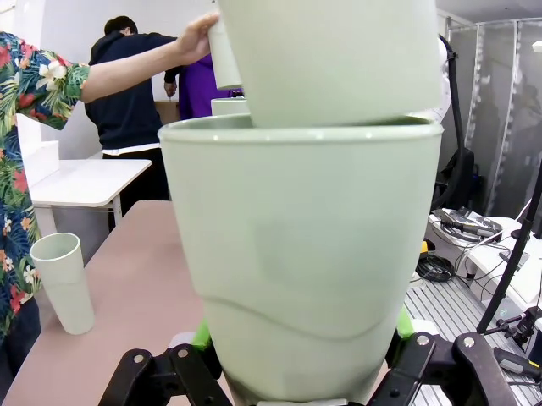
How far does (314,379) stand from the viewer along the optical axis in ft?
0.264

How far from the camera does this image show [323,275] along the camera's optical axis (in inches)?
2.54

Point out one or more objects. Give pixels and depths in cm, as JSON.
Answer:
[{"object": "lone mint cup", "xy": [63, 284], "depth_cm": 37.6}]

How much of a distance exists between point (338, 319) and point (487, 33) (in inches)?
153.80

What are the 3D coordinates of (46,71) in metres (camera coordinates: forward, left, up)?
(0.435, 0.442, 0.269)

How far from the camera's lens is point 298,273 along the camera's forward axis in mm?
64

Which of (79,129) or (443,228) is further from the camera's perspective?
(79,129)

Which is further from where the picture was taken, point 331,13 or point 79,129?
point 79,129

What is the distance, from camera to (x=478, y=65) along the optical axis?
2.691 m

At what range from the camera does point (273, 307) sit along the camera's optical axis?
0.070m

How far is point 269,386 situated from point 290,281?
1.72 inches

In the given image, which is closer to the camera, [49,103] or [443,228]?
[49,103]

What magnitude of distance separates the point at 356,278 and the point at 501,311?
37.02 inches

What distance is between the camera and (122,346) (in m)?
0.424

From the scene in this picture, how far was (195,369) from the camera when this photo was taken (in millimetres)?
84

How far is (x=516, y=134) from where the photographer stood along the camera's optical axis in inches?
91.96

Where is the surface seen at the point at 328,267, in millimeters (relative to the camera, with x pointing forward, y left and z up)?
(63, -12, -12)

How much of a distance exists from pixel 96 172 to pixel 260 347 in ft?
4.763
